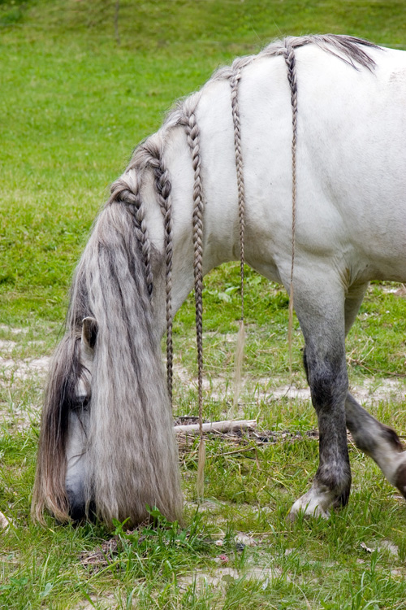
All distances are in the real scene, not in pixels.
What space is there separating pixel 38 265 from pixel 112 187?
23.1 ft

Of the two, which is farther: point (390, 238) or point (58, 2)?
point (58, 2)

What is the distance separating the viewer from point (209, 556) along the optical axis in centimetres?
542

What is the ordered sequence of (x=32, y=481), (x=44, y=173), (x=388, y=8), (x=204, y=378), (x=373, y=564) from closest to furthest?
1. (x=373, y=564)
2. (x=32, y=481)
3. (x=204, y=378)
4. (x=44, y=173)
5. (x=388, y=8)

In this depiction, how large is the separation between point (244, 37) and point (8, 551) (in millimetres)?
40364

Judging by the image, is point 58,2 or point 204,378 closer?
point 204,378

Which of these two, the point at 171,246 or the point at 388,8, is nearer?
the point at 171,246

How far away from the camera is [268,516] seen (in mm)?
6090

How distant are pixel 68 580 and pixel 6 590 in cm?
28

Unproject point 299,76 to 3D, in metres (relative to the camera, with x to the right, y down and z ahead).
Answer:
(0.38, -0.90, 5.63)

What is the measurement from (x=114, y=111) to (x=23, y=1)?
2161 cm

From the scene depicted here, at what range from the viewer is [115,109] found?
1244 inches

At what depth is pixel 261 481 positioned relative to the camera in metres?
6.79

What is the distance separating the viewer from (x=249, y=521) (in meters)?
5.97

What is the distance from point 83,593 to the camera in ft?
16.1

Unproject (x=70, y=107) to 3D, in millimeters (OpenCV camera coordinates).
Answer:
(-2963, -4394, 31906)

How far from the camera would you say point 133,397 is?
214 inches

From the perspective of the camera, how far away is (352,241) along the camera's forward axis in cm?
552

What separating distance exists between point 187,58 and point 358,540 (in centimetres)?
3674

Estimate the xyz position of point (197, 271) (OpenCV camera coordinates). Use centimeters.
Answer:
(-2, -14, 585)

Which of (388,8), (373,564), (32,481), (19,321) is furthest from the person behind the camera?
(388,8)

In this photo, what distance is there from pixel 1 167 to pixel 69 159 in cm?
188

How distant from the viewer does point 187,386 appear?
29.7ft
